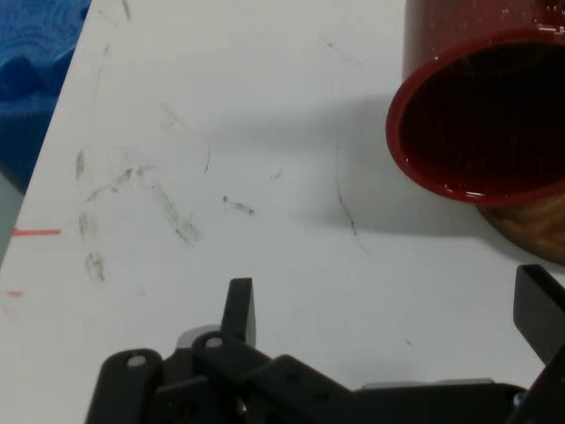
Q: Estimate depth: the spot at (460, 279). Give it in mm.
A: roughly 304mm
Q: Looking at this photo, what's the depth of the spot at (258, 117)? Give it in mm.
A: roughly 390mm
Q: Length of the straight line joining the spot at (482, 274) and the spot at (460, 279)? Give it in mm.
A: roughly 11mm
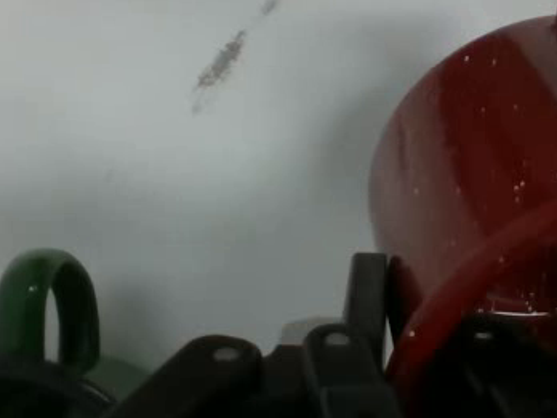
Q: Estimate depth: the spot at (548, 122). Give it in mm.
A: roughly 166mm
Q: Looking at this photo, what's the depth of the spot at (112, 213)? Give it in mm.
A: roughly 294mm
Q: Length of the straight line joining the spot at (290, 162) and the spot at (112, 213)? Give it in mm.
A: roughly 57mm
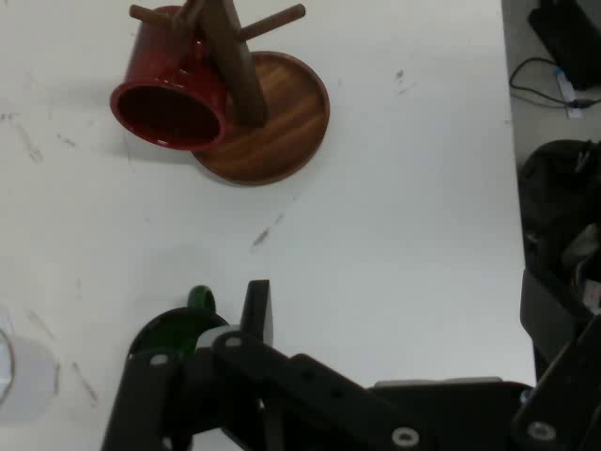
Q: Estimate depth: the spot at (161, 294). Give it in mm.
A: roughly 525mm
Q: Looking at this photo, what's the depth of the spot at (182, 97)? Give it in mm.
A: roughly 552mm
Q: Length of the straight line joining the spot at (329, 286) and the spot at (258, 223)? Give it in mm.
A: roughly 92mm
